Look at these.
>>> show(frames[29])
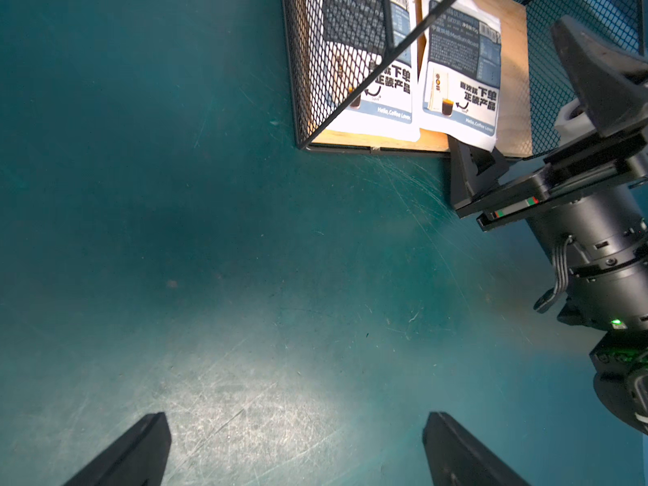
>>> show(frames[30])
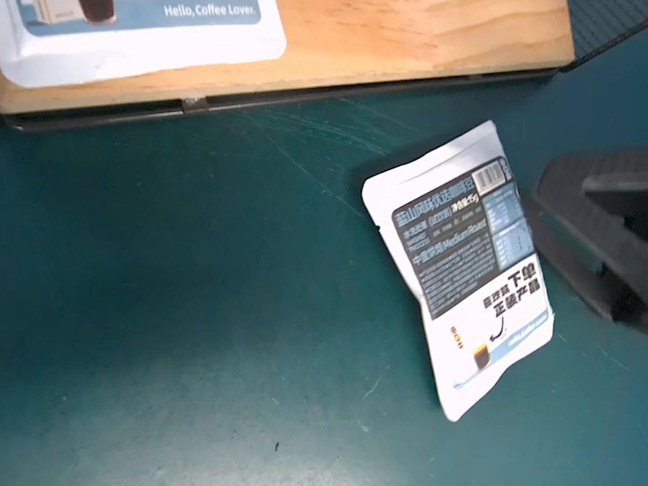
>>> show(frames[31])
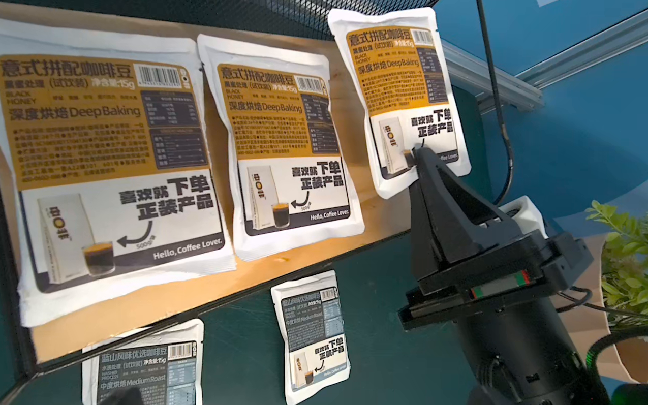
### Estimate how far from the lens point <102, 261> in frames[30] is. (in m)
0.155 metres

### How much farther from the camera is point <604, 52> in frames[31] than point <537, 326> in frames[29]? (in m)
0.253 metres

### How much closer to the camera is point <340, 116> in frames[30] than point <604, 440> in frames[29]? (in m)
0.224 metres

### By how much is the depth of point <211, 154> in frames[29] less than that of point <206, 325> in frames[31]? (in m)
0.164 metres

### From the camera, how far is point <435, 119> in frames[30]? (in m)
0.225 metres

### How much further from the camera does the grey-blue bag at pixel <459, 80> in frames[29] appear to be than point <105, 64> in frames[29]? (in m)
0.113 metres

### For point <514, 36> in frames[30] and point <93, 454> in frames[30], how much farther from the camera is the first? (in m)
0.088 metres

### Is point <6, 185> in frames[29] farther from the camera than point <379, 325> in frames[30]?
no

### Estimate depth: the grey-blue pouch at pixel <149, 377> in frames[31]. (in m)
0.291 metres

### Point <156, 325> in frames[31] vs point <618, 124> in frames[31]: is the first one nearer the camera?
yes

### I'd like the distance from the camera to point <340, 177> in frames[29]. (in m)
0.215 metres

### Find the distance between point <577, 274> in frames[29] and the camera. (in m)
0.215 metres

